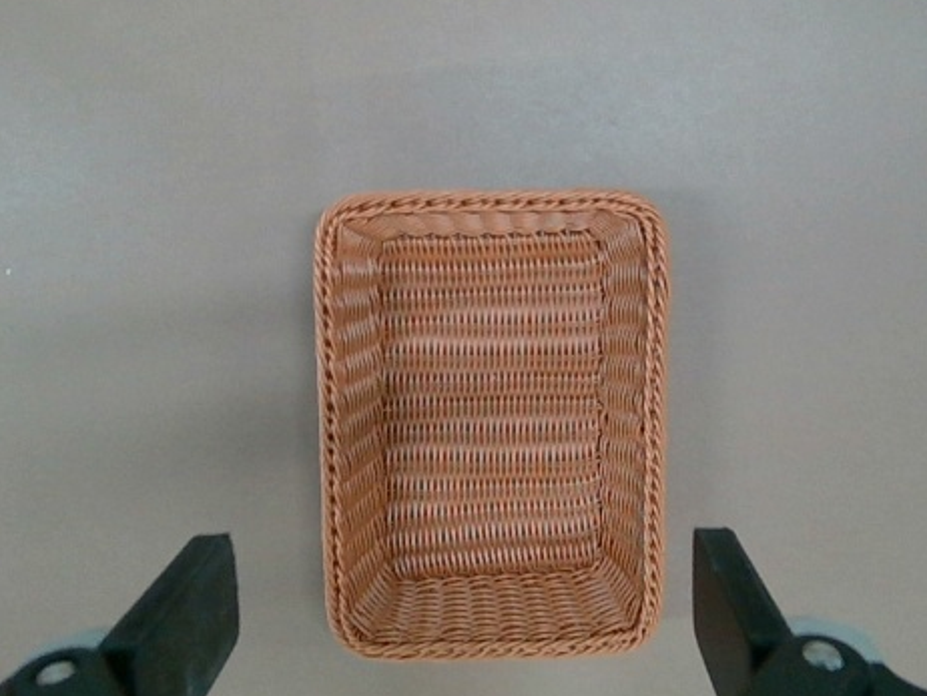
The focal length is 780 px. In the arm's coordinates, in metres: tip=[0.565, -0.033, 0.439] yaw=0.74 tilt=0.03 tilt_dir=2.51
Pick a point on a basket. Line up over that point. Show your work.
Basket: at (492, 323)
Spot straight below the gripper: (500, 292)
Offset right in the picture ≈ -0.006 m
Offset up in the picture ≈ -0.024 m
Picture right, in the arm's axes = (cos(yaw), sin(yaw)) = (cos(0.74), sin(0.74)) = (0.738, 0.674)
Picture up, in the arm's axes = (-sin(yaw), cos(yaw)) = (-0.674, 0.738)
Move = offset right × picture right + offset up × picture up = -0.006 × (0.738, 0.674) + (-0.024) × (-0.674, 0.738) = (0.012, -0.022) m
Target = tip + move = (0.565, -0.033) + (0.012, -0.022) = (0.577, -0.055) m
Distance to move = √(0.012² + (-0.022)²) = 0.025 m
Lined up to begin with (within 0.02 m)? 0.025 ≥ 0.02, so no
